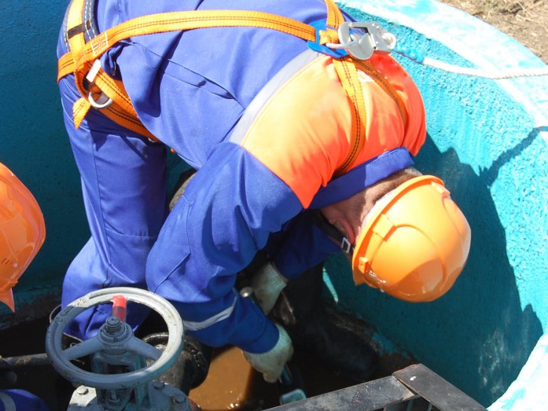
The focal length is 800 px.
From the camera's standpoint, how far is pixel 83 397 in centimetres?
214

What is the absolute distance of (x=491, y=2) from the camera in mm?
3429

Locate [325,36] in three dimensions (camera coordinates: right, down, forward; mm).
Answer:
(127, -415, 1997)

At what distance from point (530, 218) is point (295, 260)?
29.3 inches

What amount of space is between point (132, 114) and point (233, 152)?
0.54 metres

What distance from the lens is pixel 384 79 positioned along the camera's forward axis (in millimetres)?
2101

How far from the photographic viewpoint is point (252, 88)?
1932mm

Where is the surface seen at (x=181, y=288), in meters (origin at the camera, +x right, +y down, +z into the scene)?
(-0.24, 0.22, 2.10)

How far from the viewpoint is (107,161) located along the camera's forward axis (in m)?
2.42

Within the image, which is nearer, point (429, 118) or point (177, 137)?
point (177, 137)

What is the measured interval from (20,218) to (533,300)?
1.53 meters

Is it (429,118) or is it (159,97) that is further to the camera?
(429,118)

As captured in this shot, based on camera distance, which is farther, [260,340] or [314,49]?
[260,340]

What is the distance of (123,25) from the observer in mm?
2123

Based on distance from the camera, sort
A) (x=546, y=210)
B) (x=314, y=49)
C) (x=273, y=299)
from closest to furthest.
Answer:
(x=314, y=49) → (x=546, y=210) → (x=273, y=299)

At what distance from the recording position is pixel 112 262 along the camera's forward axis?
8.47 feet

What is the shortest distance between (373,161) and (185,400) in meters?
0.83

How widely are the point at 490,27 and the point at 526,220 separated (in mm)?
702

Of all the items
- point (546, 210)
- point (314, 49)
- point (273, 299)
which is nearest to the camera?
point (314, 49)

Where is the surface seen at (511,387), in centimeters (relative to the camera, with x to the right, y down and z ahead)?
(53, 40, 182)

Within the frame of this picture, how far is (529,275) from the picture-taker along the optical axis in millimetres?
2519

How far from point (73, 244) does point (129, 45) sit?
5.37 ft

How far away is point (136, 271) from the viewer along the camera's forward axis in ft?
8.40
